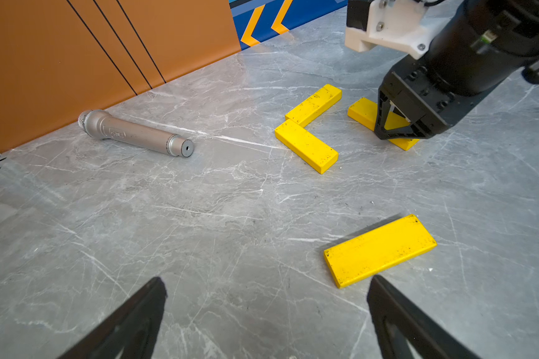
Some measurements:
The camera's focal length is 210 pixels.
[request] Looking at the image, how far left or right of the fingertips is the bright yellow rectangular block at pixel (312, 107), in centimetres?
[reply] right by 6.5
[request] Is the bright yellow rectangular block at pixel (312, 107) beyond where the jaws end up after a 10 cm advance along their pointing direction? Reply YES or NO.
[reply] YES
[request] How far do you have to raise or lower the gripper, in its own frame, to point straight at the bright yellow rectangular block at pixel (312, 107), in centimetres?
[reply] up by 2.3
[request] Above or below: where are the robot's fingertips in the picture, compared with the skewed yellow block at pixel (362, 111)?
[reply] below
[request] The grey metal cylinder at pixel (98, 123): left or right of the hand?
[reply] left
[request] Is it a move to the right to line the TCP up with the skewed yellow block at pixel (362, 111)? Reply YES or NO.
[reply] YES
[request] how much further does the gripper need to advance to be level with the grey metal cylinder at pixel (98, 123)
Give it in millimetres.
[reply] 285
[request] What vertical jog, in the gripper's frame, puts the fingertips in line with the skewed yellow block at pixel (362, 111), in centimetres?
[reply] up by 2.4
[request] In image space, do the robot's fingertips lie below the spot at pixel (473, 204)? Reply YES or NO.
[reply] YES
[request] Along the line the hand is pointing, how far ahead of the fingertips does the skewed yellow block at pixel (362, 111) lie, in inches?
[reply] 8.7
